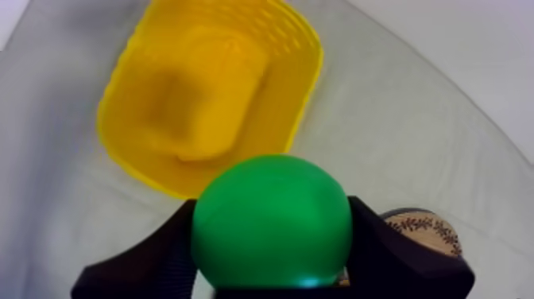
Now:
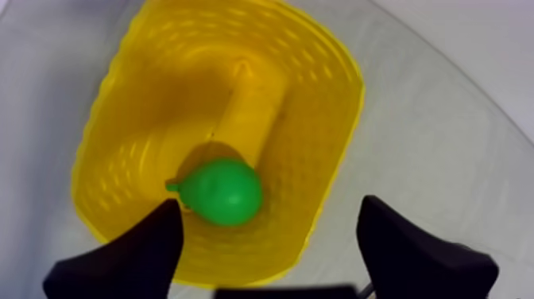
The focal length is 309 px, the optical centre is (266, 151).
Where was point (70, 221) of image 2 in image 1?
[80, 172]
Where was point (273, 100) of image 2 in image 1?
[256, 71]
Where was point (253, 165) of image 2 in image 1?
[238, 123]
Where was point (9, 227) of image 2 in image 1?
[22, 180]
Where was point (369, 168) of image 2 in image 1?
[337, 131]
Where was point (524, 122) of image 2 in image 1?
[484, 102]
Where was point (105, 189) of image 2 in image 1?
[118, 129]
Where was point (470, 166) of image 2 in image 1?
[432, 137]
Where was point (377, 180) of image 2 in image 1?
[345, 143]
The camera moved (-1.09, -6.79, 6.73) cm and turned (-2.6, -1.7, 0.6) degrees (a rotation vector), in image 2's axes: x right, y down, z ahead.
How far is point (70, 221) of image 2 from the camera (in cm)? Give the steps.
Match in image 1: (80, 172)
Lens distortion: too large to triangulate
Depth ≈ 29.9 cm
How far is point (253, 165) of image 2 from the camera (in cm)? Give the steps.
Match in image 1: (238, 123)
Lens distortion: small
With the camera's turn undone = (238, 123) rotated by (2.6, 1.7, -0.6) degrees = (247, 109)
Parallax in y = 109 - 165 = -56 px
Pixels from centre = 109 - 151 = -42 px
Depth = (focal length * move down - pixels from centre * move ahead) / parallax = (309 * (-6.79) - (-42) * 6.73) / (-56) = (-2098.11 - (-282.66)) / (-56) = -1815.45 / (-56) = 32.4 cm
